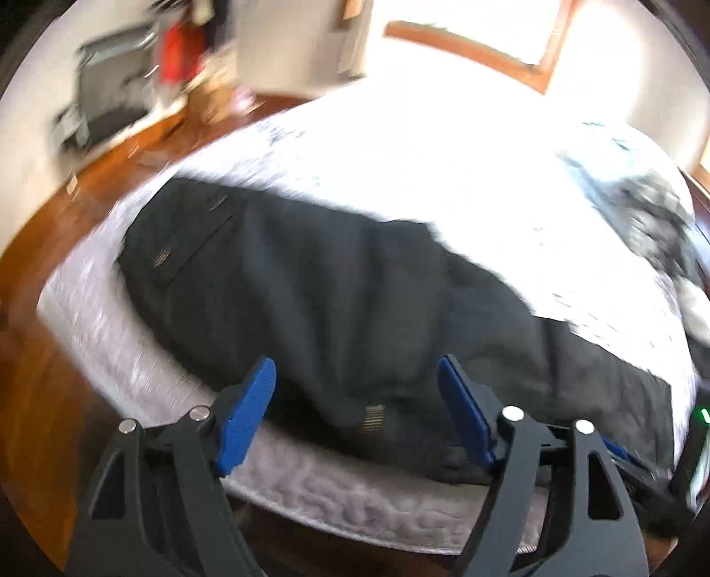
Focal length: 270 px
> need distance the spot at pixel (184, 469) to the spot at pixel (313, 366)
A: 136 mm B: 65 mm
A
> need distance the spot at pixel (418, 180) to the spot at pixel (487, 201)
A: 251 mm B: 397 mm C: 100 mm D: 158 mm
D
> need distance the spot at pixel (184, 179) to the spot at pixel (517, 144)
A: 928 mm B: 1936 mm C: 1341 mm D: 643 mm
C
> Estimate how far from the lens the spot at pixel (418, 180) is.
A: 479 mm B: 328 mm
A
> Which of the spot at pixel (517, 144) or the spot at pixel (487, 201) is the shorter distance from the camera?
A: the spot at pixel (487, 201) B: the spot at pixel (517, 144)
A
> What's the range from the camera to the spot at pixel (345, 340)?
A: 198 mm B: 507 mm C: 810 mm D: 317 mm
A
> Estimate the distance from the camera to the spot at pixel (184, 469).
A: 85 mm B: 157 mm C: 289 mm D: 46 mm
D
